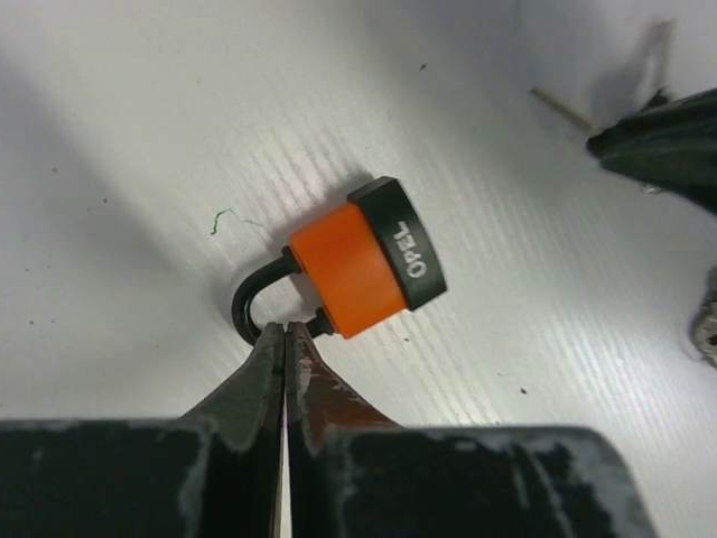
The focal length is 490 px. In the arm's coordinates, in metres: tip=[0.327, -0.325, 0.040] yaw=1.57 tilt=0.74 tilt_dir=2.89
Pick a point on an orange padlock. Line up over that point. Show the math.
Orange padlock: at (362, 251)
Spot straight below the gripper: (269, 308)
Offset right in the picture: about 0.027 m
Offset up in the picture: about 0.023 m
Picture right, in the arm's axes = (cos(yaw), sin(yaw)) = (cos(1.57), sin(1.57)) = (0.001, 1.000)
Picture up, in the arm's axes = (-sin(yaw), cos(yaw)) = (-1.000, 0.001)
Move = offset right * picture right + offset up * picture up = 0.027 * (0.001, 1.000) + 0.023 * (-1.000, 0.001) = (-0.023, 0.027) m
Target = tip + move = (0.327, -0.325) + (-0.023, 0.027) = (0.304, -0.298) m
Distance to move = sqrt((-0.023)^2 + 0.027^2) = 0.035 m
Lined up to begin with (within 0.02 m)? 0.035 >= 0.02, so no
